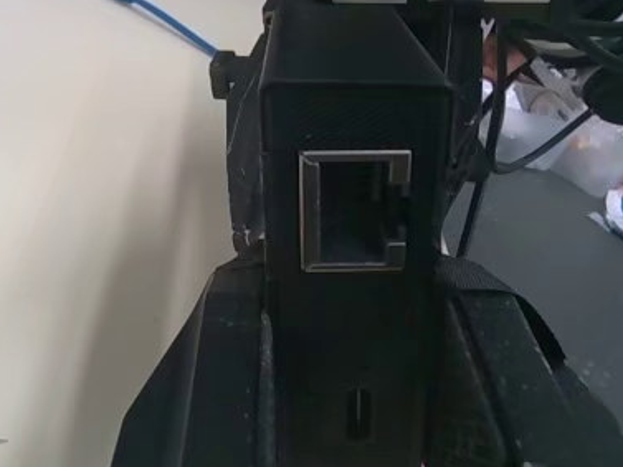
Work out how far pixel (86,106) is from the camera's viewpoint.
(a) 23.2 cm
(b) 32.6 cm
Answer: (b)
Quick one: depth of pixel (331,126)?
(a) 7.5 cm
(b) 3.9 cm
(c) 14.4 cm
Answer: (a)
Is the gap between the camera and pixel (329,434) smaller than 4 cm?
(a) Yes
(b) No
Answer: (b)
